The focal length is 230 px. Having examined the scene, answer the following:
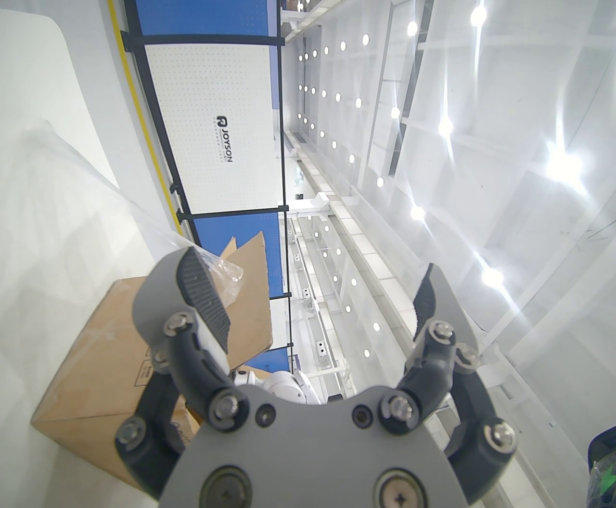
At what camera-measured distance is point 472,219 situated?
248.89 inches

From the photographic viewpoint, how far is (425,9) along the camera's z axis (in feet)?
20.678

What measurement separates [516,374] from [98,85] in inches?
346.77

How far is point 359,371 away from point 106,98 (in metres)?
8.787

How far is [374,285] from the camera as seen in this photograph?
352.05 inches

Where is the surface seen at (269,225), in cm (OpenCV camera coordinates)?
(-52.5, -33.8, 276.9)

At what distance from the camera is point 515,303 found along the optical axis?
18.254 feet

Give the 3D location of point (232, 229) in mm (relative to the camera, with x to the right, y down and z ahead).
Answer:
(-953, -291, 2699)

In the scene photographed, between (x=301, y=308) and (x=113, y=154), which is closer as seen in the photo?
(x=113, y=154)

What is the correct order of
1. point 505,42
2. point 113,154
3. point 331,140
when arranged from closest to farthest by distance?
point 113,154
point 505,42
point 331,140

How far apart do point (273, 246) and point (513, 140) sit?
19.887ft

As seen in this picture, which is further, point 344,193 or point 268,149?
point 344,193

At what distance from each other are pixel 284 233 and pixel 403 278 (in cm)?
677.7

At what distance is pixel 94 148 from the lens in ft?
1.148

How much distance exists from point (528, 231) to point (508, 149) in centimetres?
200.2

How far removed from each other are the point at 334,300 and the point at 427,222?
4569 millimetres

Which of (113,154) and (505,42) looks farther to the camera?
(505,42)

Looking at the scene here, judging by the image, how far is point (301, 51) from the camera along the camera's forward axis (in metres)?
12.284

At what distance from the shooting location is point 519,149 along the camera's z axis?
4922mm

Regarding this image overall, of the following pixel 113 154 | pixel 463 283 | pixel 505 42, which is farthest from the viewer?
pixel 463 283

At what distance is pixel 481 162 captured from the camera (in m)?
5.853

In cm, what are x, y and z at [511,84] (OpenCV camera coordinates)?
(445.0, -382.0, 472.8)

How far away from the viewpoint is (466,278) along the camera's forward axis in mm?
6709
